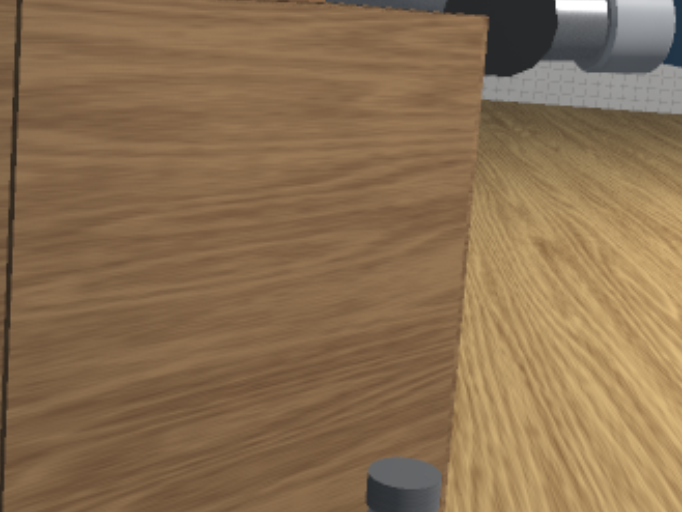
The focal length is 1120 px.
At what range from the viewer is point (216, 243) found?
41.5cm

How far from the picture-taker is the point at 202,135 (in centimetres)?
39.9

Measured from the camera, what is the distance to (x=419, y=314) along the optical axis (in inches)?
20.02

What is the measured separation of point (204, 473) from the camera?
43.7 centimetres

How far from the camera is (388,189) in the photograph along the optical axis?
0.476 m

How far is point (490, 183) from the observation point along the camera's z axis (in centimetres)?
215.6

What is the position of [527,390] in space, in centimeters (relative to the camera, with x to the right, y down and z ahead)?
(17.0, 12.1, 103.4)

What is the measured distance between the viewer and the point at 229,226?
41.8 cm

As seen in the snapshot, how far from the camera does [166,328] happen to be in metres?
0.408

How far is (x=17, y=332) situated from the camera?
1.199ft
